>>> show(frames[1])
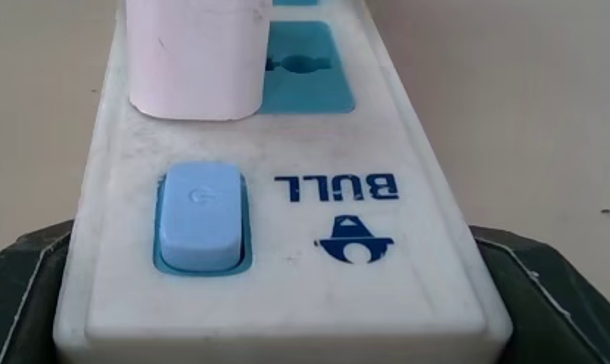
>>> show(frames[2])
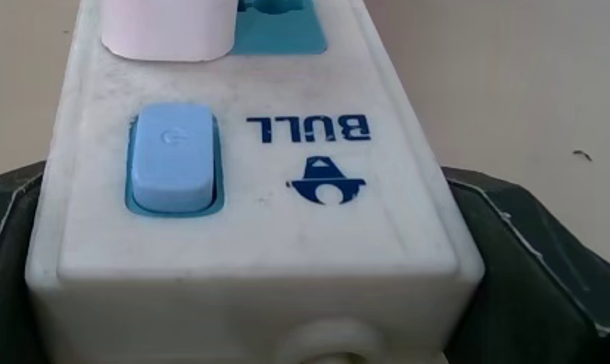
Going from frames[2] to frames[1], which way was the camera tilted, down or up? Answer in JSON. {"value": "up"}
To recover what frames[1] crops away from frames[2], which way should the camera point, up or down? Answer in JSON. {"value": "down"}
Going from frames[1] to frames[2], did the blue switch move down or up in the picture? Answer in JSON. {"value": "up"}
